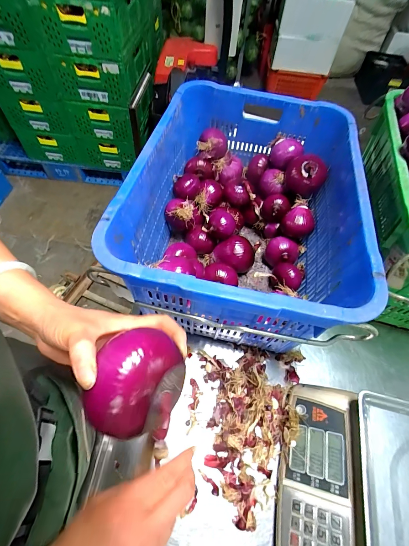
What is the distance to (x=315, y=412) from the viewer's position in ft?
1.623

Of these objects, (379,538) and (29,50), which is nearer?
(379,538)

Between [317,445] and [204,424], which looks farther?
[204,424]

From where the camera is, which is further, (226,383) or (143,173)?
(226,383)

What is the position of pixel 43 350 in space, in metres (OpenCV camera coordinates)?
(-0.167, 0.081, 0.271)

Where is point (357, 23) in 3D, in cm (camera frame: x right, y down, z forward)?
(112.3, -183.5, 192.8)

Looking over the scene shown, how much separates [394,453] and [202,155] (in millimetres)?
732

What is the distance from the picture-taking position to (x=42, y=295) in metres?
0.279

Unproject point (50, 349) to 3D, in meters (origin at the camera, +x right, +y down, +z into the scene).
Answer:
(-0.159, 0.079, 0.271)

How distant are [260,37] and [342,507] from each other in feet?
9.627

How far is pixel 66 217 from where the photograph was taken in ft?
5.890

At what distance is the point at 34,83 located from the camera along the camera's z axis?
1266 mm

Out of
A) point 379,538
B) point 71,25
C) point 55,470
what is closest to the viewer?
point 55,470

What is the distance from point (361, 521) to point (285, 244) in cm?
51.8

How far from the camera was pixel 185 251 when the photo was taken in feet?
2.142

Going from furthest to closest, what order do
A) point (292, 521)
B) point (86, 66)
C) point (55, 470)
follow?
point (86, 66), point (292, 521), point (55, 470)

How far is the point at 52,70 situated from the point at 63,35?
177 millimetres

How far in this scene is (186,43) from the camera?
56.48 inches

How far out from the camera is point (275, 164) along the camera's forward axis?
27.70 inches

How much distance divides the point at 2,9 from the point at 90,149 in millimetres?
628

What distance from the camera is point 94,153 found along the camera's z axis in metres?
1.601

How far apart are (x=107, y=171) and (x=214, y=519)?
177.7 centimetres

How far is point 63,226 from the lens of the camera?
180.4cm
